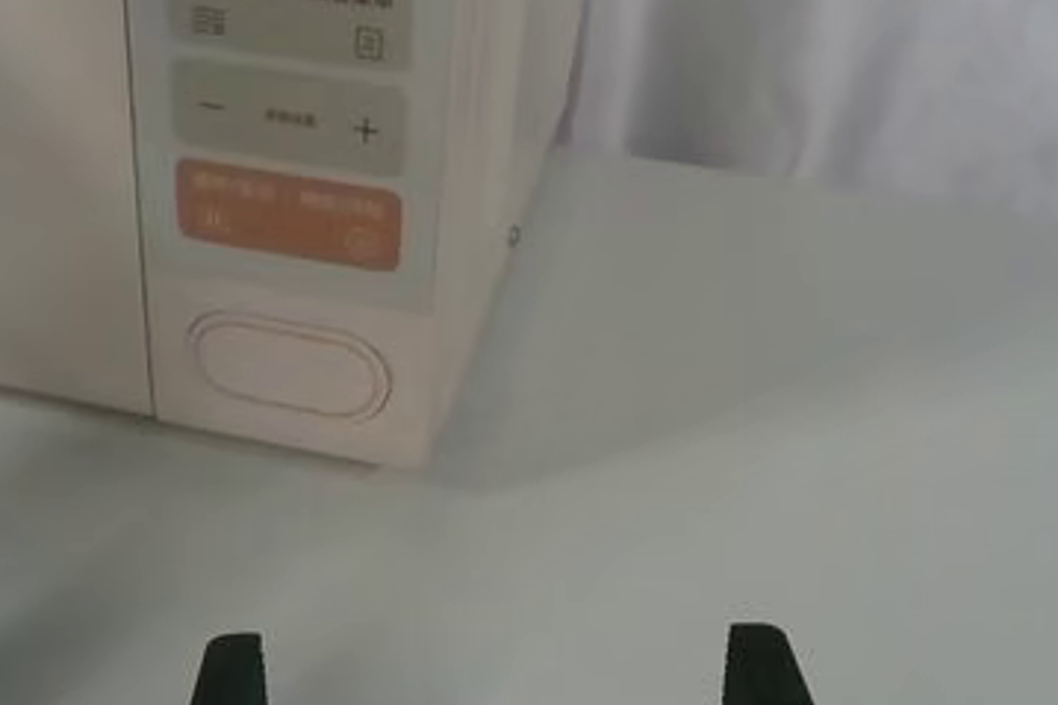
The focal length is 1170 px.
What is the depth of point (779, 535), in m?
0.33
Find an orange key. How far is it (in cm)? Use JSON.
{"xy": [290, 216], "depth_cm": 29.1}
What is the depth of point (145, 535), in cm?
31.4
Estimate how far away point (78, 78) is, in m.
0.28
